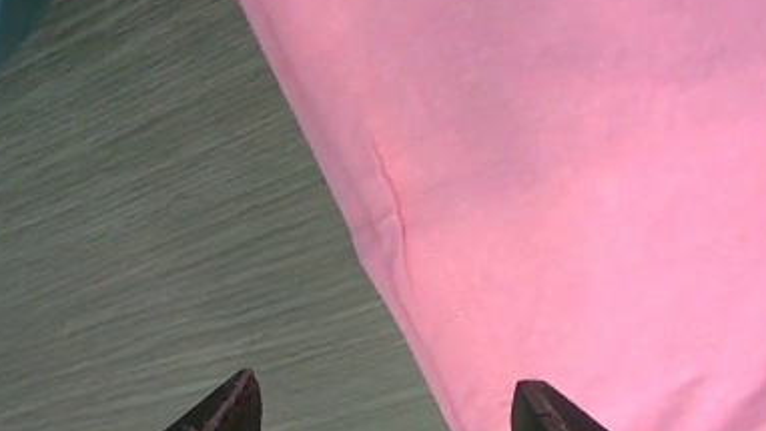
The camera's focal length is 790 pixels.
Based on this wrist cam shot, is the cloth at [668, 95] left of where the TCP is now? no
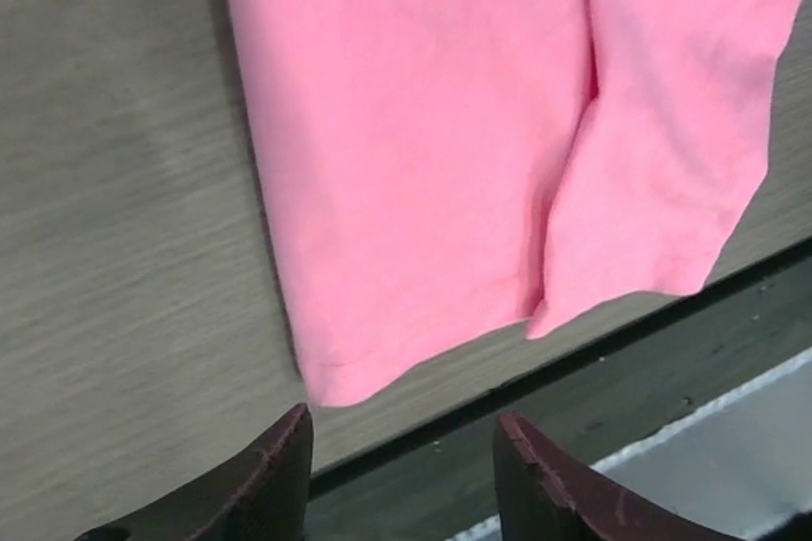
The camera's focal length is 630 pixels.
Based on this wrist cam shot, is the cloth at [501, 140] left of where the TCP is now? no
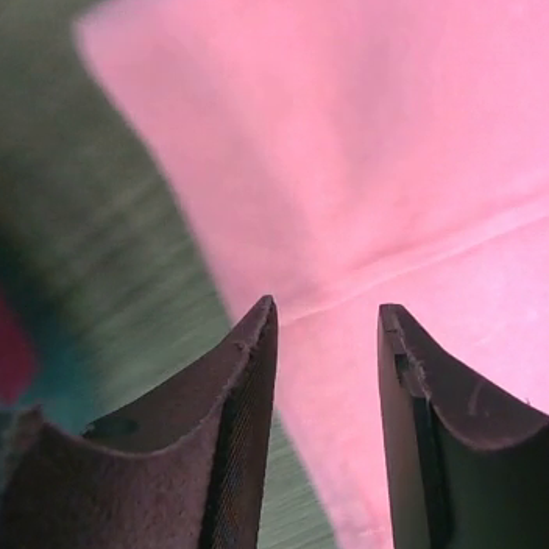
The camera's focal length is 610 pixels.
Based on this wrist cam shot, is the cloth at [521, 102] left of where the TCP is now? no
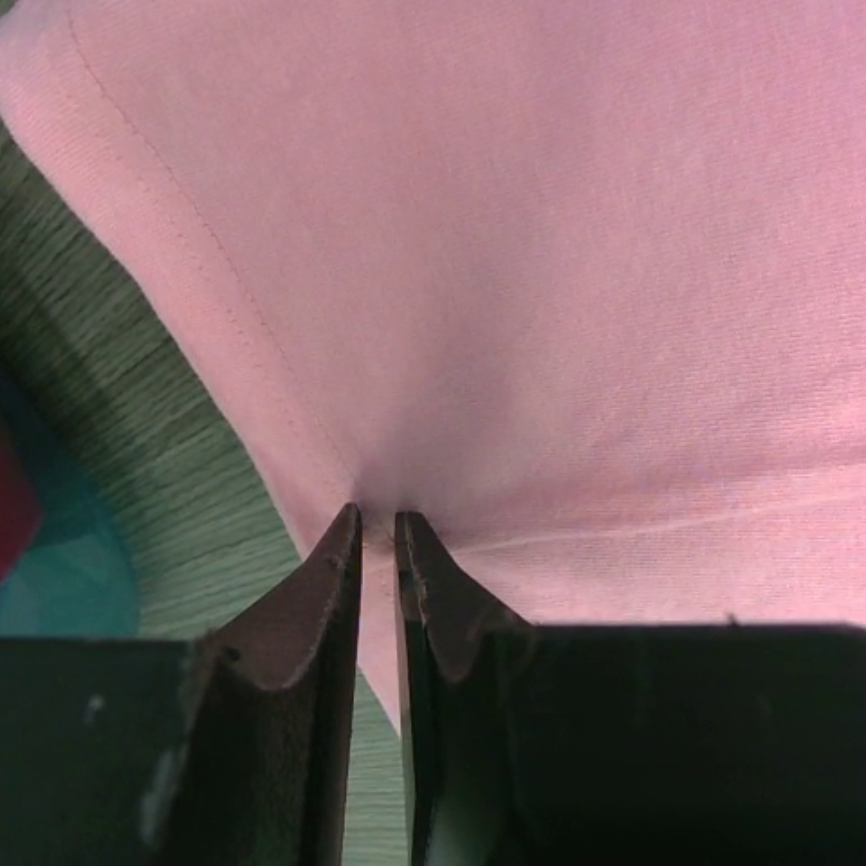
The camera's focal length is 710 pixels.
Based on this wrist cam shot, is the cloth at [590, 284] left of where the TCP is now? no
